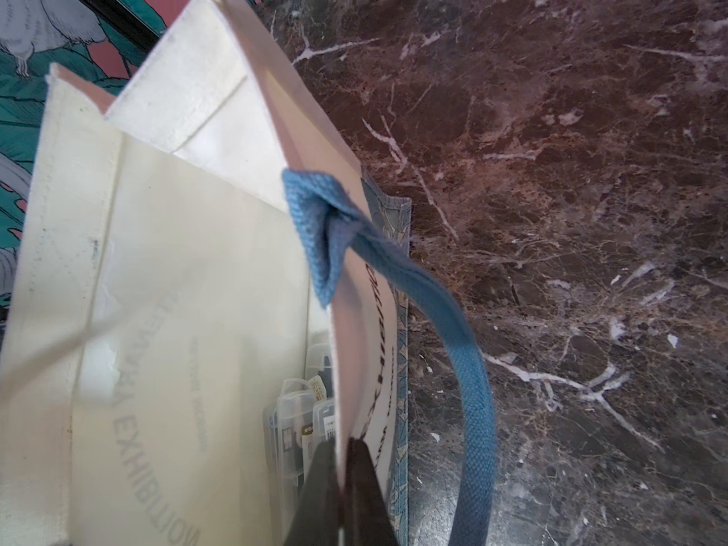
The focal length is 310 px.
How far from the camera would you say point (148,493) is? I need it in m.
Around 0.172 metres

How far from the camera would you say point (583,119) is? I need it in m.
Around 0.273 metres

How far from the camera would you say point (149,17) is? I need it in m.
Around 0.520 metres

How far from the camera would you say point (641,473) is? I need it in m.
Around 0.228 metres

How far from the camera would you say point (665,442) is? I need it in m.
Around 0.226 metres

